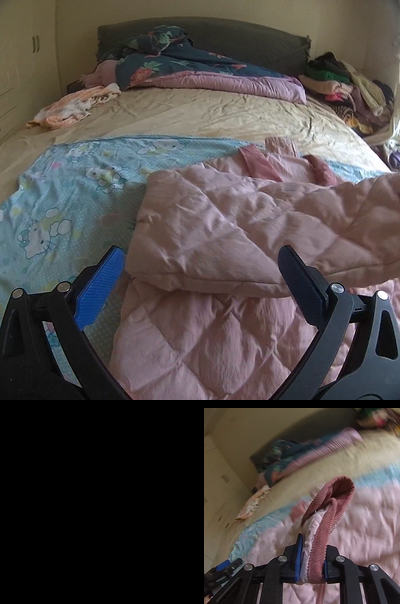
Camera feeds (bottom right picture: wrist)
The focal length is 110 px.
Relative to the camera, is pixel (380,551) farther off than pixel (318,427)? Write 1 for yes and 0 for no.
=> 0
Relative to the camera, is the pink quilted jacket at pixel (385,535) farther off than pixel (261,455)? Write 1 for yes and 0 for no.
=> 0
Relative to the camera, is pixel (292,427) farther off than pixel (299,543)? Write 1 for yes and 0 for no.
=> 1
Relative to the camera, is pixel (323,514) farther off than pixel (275,544)? Write 1 for yes and 0 for no.
=> 0
What's the distance between pixel (299,543) and the pink quilted jacket at pixel (385,535), in cm? A rough figure will do.
=> I'd say 18 cm.
